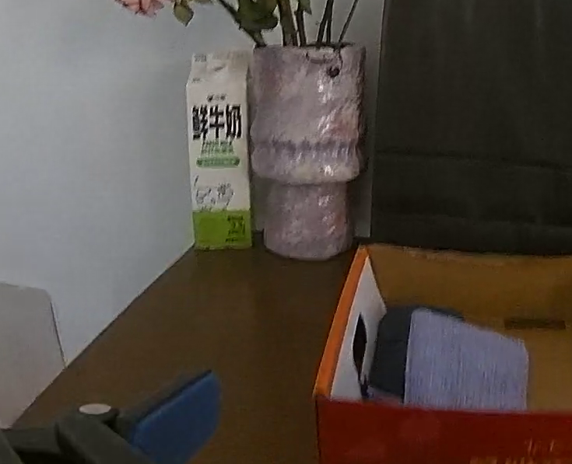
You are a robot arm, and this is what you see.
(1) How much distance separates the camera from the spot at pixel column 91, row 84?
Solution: 0.810 metres from the camera.
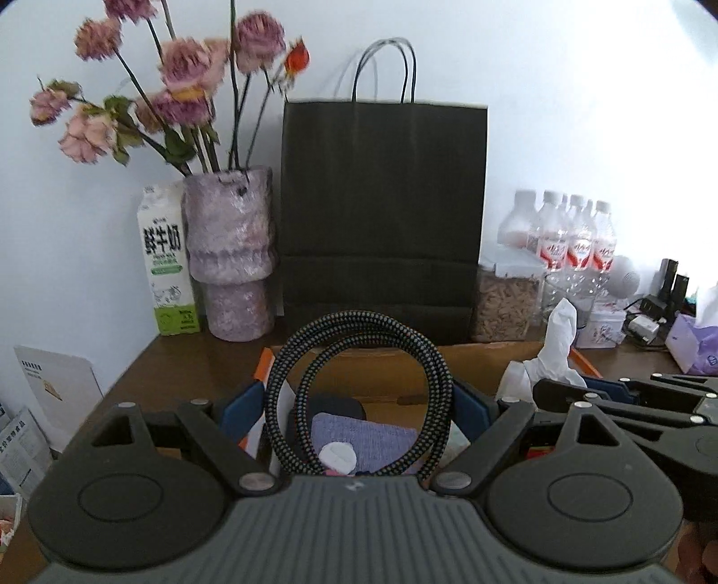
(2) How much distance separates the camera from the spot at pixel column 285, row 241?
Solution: 0.415 metres from the camera.
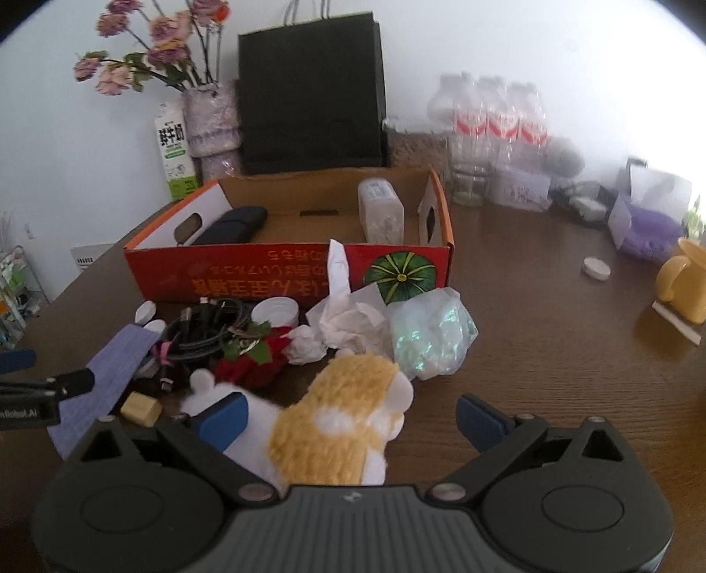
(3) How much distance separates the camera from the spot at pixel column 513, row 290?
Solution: 0.312 metres from the camera.
